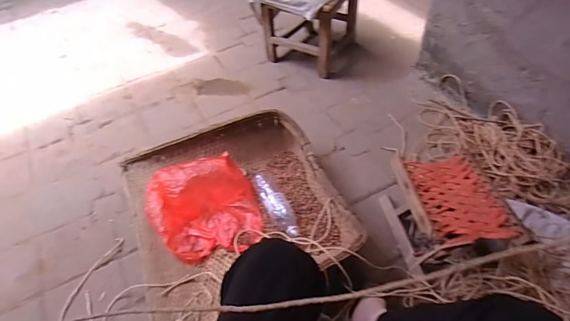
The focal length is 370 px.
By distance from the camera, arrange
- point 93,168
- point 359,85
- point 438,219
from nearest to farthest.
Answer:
point 438,219, point 93,168, point 359,85

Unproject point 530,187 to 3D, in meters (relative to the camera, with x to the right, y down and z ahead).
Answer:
(0.731, 0.080, 1.098)

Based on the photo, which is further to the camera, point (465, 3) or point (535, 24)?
point (465, 3)

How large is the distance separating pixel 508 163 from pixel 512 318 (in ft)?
2.762

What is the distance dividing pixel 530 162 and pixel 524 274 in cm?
39.9

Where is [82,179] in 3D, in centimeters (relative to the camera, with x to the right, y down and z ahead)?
(-70.0, 6.6, 127.5)

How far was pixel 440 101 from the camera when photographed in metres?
1.423

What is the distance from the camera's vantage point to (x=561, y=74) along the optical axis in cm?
103.5

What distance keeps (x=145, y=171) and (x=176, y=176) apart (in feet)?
0.647

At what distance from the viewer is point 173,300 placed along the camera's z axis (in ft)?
2.954

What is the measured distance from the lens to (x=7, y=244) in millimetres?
1094

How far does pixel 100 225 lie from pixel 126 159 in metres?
0.215

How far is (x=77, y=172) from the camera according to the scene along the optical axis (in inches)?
50.68

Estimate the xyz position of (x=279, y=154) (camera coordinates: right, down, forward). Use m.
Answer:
(-0.017, -0.019, 1.219)

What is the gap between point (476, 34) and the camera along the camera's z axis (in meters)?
1.216

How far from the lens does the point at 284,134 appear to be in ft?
4.000

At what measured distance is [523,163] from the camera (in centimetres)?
114.5

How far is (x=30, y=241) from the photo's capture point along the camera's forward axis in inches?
45.02

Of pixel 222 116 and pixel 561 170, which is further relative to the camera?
pixel 222 116

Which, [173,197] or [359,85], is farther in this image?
[359,85]

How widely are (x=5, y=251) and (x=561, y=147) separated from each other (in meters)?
1.694

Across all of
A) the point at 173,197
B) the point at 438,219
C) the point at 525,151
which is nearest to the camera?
the point at 438,219

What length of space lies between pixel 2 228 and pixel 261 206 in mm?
833
